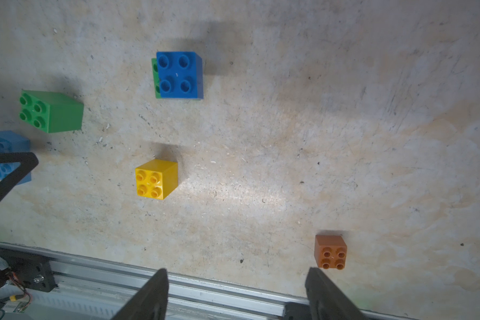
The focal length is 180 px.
Sideways distance, fingertips to the green lego brick at 51,111 in centimetres? Return JSON. Positive means left. -> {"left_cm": 20.6}
In the wrist camera's image, what's the vertical gap between the green lego brick at 51,111 and the gripper's pointing direction in centimetres? Return JSON. Count up as positive. -> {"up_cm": 5.3}
